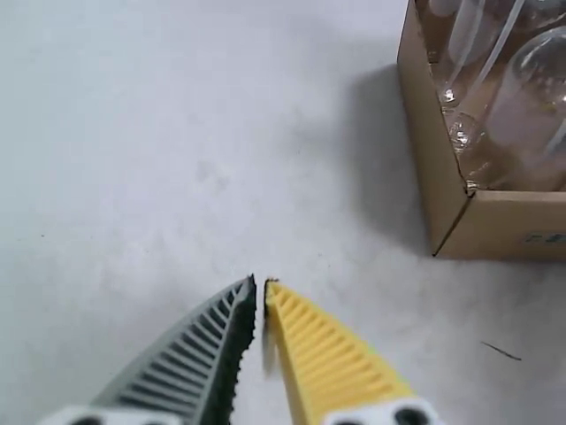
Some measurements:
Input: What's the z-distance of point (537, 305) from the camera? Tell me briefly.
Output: Approximately 17.9 centimeters.
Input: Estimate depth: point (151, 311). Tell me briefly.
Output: Close to 18.5 centimeters.
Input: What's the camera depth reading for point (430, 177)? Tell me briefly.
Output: About 19.8 centimeters from the camera.
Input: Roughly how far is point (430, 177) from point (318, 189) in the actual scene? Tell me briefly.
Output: I get 5.8 centimeters.
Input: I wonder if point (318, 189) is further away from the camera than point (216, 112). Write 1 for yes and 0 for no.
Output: 0
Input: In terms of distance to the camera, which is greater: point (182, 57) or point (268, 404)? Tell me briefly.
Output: Point (182, 57) lies farther out.
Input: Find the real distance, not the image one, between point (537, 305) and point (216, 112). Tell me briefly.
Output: The distance is about 20.6 centimeters.
